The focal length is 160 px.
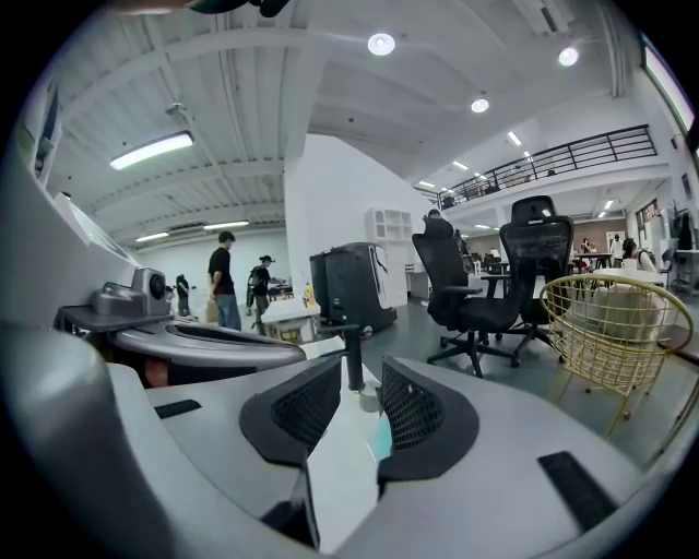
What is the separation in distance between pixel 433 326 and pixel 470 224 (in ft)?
17.255

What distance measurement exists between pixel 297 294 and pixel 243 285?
3283mm

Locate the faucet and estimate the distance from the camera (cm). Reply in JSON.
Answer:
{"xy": [355, 355], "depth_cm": 37.9}

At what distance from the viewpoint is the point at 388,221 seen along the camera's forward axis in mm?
3027

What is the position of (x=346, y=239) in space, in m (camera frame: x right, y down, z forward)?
(-0.148, -0.659, 2.768)

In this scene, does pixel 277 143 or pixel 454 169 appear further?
pixel 454 169

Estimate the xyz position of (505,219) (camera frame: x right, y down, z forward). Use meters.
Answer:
(4.196, -1.634, 3.535)

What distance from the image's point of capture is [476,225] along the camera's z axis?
16.422ft

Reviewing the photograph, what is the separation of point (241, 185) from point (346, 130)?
3.954 m

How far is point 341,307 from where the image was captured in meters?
1.770

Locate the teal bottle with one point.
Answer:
(380,437)

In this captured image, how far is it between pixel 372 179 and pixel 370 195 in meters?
0.394

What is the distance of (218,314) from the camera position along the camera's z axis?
186.0cm

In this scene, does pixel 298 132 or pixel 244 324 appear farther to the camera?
pixel 244 324

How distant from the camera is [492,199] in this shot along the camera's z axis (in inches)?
145.49

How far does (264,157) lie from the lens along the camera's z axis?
191.0 cm

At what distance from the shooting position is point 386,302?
188.7cm

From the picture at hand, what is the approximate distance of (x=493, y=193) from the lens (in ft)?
11.856

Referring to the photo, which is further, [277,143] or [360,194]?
[360,194]
